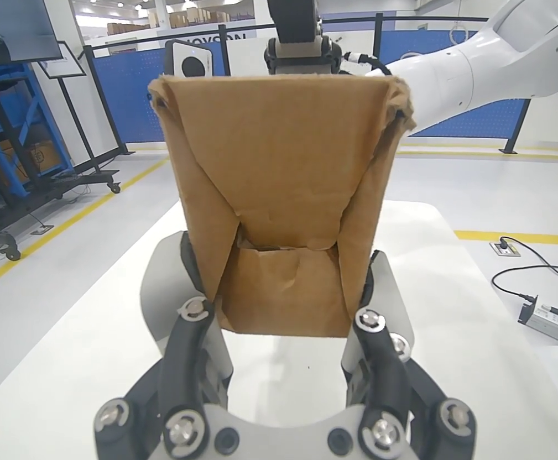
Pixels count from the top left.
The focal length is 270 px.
Q: What's the 3D distance the point at (452, 286) to the point at (129, 338)? Round it.
A: About 0.4 m.
Q: What's the 3D distance the point at (142, 226) to the point at (142, 99)? Round it.
A: About 1.9 m.
Q: What's the 3D distance the point at (22, 411) to the point at (442, 140)? Round it.
A: About 3.7 m.
Q: Pick the nearer of the point at (452, 286) and the point at (142, 99).
A: The point at (452, 286).
Q: How big is the depth gap between the point at (124, 176) and the point at (142, 226)? Round it.
A: About 0.9 m.
Q: depth from camera for the point at (129, 338)
Round it.
A: About 0.3 m.
Q: Identify the one closer to the camera: the point at (22, 411) or the point at (442, 140).
A: The point at (22, 411).
